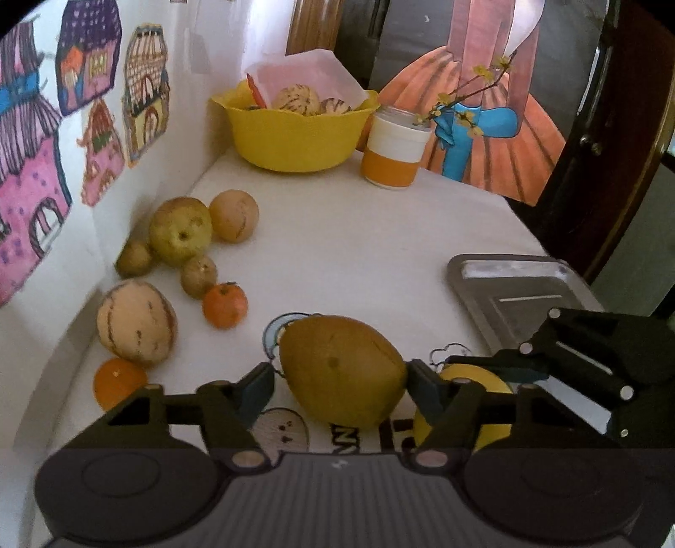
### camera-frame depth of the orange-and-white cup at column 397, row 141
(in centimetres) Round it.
The depth is 36 cm.

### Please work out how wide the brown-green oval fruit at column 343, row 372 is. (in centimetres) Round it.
Maybe 6 cm.

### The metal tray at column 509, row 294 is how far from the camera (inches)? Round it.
The depth is 11 in.

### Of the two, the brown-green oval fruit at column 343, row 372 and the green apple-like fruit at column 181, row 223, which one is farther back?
The green apple-like fruit is the farther one.

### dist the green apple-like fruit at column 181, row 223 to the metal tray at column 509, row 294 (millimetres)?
Close to 300 mm.

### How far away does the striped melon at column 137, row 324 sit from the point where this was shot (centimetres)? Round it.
About 13 cm.

